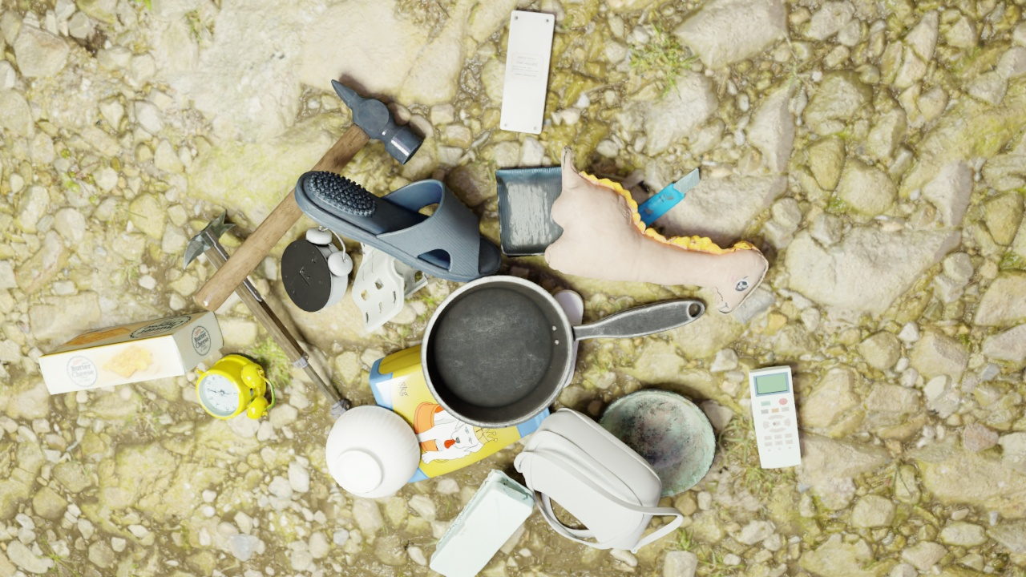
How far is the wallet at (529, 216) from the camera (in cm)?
90.9
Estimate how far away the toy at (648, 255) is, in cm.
86.1
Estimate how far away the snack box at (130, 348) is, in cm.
100.6
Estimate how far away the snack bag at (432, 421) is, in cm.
96.5
